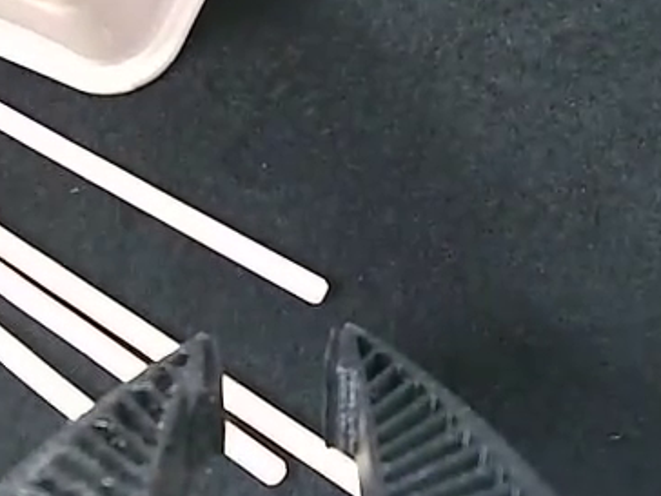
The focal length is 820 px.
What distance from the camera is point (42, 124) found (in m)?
0.20

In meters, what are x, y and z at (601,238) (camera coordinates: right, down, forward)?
(0.060, -0.002, 0.188)

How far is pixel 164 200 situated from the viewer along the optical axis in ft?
0.64

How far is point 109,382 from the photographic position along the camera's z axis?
18.2 centimetres

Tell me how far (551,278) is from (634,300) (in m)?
0.02

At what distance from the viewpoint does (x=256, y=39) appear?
0.20 metres

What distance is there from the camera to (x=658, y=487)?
17.3 centimetres

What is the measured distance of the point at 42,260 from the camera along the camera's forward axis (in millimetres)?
191

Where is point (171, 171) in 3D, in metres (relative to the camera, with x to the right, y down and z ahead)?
(-0.038, -0.018, 0.196)

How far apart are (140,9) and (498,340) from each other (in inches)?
4.32

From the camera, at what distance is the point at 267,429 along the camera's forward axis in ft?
0.58

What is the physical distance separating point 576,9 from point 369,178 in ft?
0.21

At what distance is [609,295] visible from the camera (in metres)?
0.18

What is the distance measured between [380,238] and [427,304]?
0.73 inches

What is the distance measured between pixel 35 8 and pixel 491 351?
123mm

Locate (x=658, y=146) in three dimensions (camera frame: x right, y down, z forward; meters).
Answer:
(0.075, -0.023, 0.193)

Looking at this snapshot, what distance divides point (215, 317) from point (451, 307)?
2.09 inches

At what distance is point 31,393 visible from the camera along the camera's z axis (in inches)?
7.19
